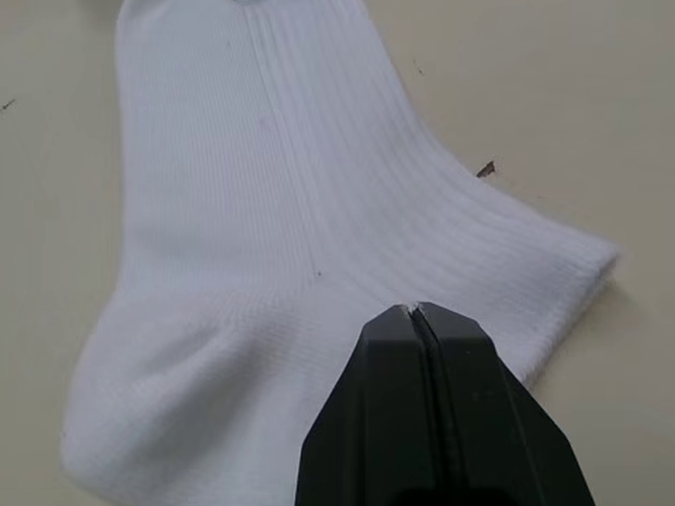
| more distant of point (104, 217) / point (574, 383) | point (104, 217) |
| point (428, 426) depth from viewpoint | 0.063 m |
| sensor-to-point (76, 477) distance | 0.091 m |
| straight-line distance point (398, 177) to point (248, 340) | 0.052 m |
| point (398, 177) camera range | 0.127 m |
| point (343, 117) vs point (248, 340) closest | point (248, 340) |
